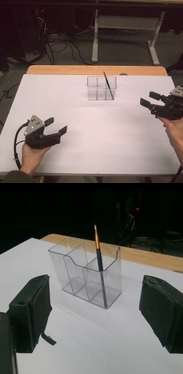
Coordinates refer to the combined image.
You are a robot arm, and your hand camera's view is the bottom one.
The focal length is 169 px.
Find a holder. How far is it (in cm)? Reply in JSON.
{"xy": [86, 272], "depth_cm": 28.4}
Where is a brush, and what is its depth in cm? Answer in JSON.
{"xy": [99, 255], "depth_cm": 30.4}
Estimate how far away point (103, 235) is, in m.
1.677
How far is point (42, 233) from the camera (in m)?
1.275
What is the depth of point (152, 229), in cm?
176.7
